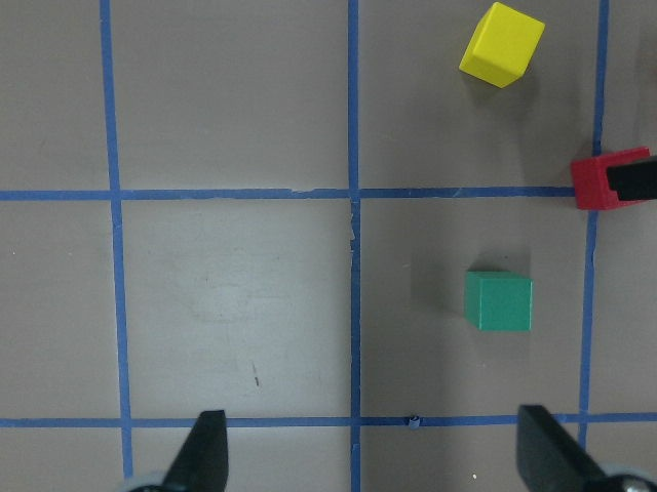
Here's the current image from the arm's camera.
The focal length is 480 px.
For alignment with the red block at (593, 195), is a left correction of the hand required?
no
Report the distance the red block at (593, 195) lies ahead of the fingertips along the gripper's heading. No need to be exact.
around 30 cm
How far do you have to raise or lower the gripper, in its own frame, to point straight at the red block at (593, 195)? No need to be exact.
up by 7 cm
